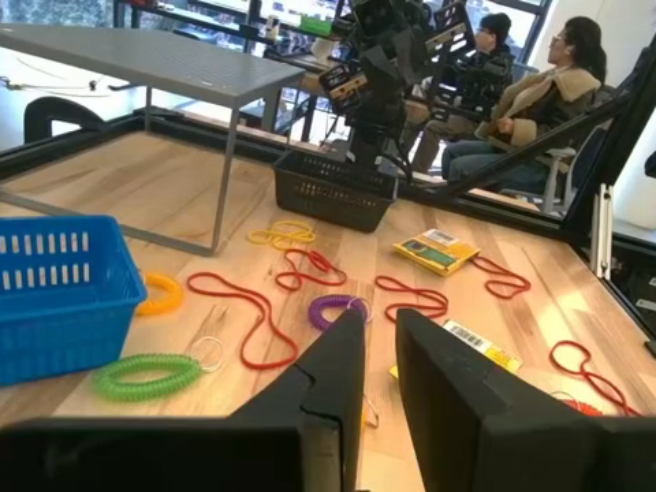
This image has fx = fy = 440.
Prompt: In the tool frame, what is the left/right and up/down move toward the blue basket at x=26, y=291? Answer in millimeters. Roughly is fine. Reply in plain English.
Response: Go 237 mm left and 80 mm down.

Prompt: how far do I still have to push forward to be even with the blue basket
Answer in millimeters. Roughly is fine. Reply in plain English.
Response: Around 187 mm to go.

